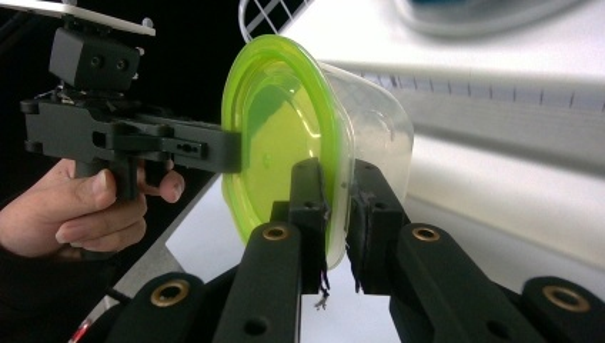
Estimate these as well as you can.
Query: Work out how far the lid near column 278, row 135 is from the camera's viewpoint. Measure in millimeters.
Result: 152 mm
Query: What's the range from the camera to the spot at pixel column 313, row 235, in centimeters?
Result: 7.8 cm
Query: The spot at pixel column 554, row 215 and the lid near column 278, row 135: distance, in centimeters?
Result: 26.5 cm
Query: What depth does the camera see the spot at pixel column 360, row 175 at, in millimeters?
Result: 95 mm
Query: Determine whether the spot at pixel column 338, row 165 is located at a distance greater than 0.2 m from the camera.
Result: no
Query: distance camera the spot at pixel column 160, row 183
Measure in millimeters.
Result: 217 mm
